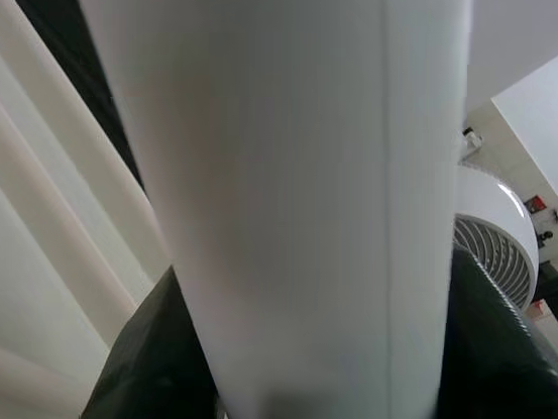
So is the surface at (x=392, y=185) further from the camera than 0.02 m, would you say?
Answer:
Yes.
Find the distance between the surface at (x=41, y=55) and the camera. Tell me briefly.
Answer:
It's 0.222 m away.
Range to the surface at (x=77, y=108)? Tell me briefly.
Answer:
Approximately 0.226 m.
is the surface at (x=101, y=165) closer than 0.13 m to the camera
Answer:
No.
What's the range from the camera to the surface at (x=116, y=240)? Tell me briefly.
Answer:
It's roughly 0.207 m from the lens.
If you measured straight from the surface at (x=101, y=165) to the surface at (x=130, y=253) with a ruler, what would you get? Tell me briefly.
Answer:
Roughly 0.053 m in a straight line.
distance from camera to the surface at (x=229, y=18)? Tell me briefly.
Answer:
It's roughly 0.043 m from the lens.
